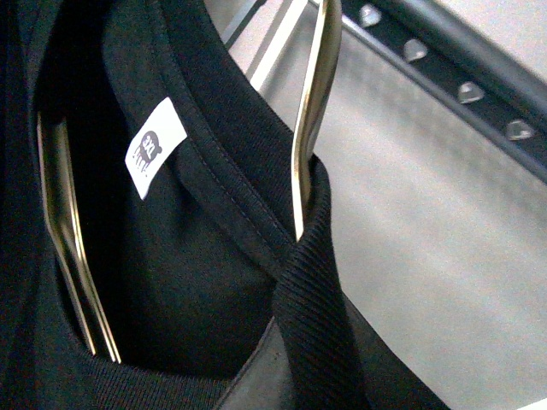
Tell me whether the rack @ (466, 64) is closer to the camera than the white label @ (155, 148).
no
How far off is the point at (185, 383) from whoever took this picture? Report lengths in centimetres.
8.3 centimetres
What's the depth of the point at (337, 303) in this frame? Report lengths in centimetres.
7.0 centimetres
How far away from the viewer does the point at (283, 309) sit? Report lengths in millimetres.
69 millimetres
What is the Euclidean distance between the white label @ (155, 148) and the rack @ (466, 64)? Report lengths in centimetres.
29.2 centimetres
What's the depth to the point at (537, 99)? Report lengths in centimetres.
27.8 centimetres
